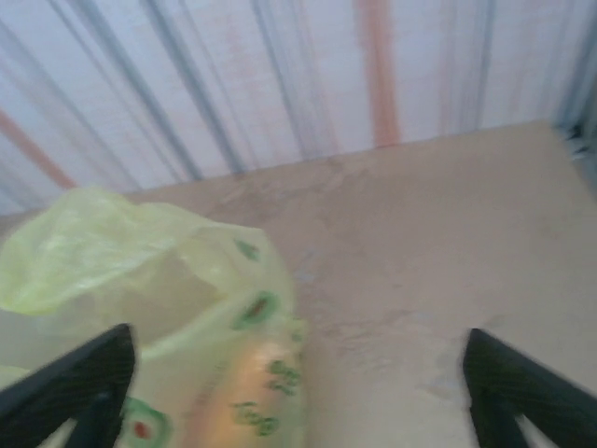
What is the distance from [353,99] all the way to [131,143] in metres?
0.38

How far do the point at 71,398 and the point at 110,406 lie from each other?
0.01 meters

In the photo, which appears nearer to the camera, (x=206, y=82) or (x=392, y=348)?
(x=392, y=348)

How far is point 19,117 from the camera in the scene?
1.967ft

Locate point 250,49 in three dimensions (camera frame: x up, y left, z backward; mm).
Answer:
(233, 62, -496)

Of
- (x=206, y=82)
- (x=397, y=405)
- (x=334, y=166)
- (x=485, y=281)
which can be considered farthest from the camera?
(x=334, y=166)

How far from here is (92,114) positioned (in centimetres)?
59.0

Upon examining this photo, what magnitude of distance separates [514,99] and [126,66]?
1.857 ft

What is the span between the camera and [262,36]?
1.578 ft

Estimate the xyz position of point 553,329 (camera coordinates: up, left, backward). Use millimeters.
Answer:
(-113, -271, -383)

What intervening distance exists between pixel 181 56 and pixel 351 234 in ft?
1.13

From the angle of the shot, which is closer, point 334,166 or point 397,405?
point 397,405

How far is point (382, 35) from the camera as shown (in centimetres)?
47.3

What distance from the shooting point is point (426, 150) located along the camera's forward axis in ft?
1.92

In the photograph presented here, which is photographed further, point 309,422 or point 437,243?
point 437,243

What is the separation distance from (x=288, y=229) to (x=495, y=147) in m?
0.34

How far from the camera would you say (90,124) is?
0.61m

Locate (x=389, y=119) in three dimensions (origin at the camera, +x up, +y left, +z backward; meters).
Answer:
(0.159, -0.146, -0.573)

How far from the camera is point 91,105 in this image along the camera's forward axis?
578 millimetres

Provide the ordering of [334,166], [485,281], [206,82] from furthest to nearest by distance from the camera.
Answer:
[334,166] → [206,82] → [485,281]

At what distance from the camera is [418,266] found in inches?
18.42

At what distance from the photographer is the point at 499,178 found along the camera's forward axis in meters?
0.52

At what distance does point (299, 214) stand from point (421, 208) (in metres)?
0.18
